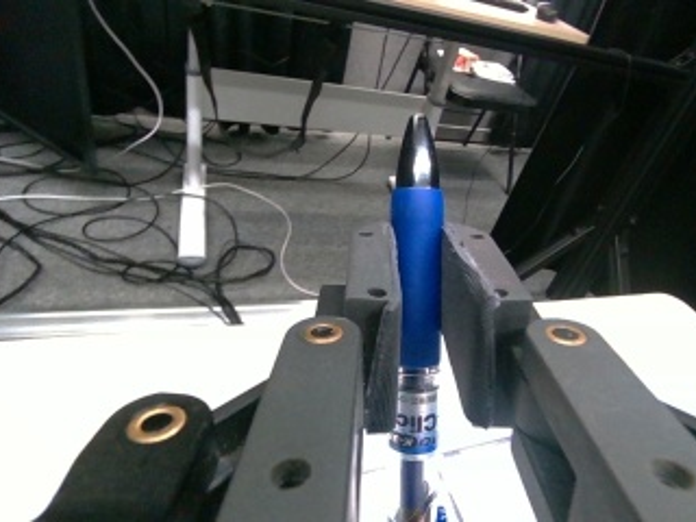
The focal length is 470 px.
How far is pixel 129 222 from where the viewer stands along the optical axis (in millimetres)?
1343

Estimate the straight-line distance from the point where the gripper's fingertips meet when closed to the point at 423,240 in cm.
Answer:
1.3

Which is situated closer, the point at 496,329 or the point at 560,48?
the point at 496,329

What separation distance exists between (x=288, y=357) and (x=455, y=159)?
7.131 ft

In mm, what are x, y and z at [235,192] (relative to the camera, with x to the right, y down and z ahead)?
(-360, -223, 1568)

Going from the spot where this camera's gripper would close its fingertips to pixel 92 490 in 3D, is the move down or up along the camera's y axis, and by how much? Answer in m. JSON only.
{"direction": "down", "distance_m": 0.017}

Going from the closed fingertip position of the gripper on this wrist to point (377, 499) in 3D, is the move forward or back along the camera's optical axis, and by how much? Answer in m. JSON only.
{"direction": "forward", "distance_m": 0.130}

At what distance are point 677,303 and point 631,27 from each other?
75.4cm

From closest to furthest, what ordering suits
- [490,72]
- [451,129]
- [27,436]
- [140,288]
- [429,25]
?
1. [27,436]
2. [429,25]
3. [140,288]
4. [490,72]
5. [451,129]

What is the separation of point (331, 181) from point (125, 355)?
4.914ft

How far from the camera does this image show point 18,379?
0.905ft

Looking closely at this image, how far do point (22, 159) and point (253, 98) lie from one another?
704mm

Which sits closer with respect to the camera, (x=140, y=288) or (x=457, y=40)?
(x=457, y=40)

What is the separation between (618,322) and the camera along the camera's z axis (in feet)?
1.382

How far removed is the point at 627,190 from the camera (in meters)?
1.086

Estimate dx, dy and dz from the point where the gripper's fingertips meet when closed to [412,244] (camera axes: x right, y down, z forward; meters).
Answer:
(-0.003, -0.011, 0.001)

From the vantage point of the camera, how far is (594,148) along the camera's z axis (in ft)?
3.450

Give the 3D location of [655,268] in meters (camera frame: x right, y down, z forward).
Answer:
(0.766, 0.019, 1.112)

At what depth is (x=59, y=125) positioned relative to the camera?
129.8cm

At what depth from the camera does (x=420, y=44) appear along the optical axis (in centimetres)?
177.8

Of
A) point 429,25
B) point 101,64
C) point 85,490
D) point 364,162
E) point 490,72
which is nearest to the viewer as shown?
point 85,490

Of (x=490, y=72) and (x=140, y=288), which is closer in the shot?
(x=140, y=288)

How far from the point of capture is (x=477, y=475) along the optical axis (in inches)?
10.08

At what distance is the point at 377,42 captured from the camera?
5.752 ft

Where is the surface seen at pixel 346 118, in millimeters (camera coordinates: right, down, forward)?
(0, -449, 1495)

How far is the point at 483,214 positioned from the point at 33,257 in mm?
1424

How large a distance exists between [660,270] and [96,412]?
1.231 m
